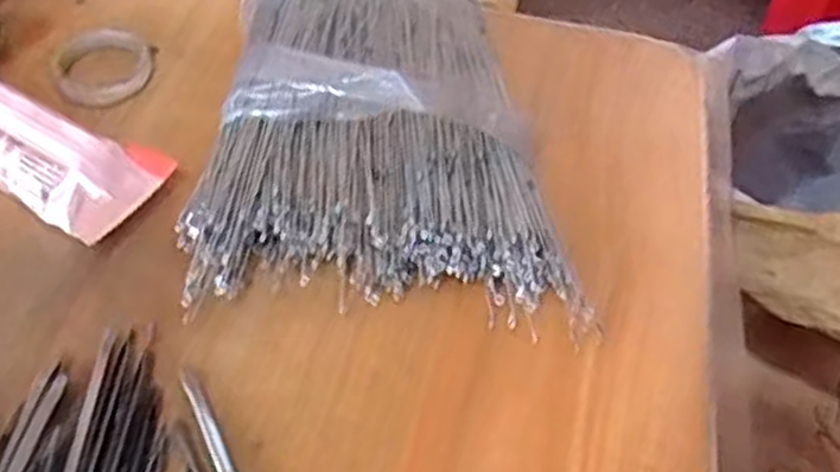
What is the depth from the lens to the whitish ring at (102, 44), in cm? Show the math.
Opposite edges: (52, 68), (154, 68)
Physical span parallel to the image plane ~ 5.0 cm
Span in pixels = 154 - 52 = 102 px
Focal length ~ 870 px
Depth = focal length * physical span / span in pixels = 870 * 5.0 / 102 = 42.6 cm
